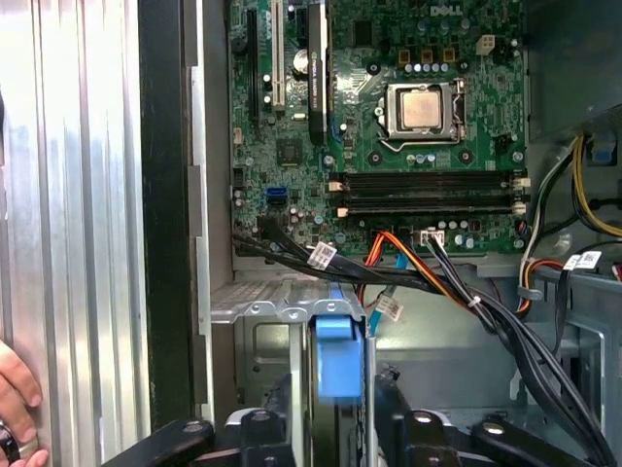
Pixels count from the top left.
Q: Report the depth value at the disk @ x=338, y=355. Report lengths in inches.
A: about 7.2 in
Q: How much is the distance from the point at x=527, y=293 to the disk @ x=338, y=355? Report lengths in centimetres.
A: about 19.2 cm
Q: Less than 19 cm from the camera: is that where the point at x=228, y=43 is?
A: nope
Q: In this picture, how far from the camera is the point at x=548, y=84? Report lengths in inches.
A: about 11.8 in
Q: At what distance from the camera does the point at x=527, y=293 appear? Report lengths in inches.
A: about 11.7 in
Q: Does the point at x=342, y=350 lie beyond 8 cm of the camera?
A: yep
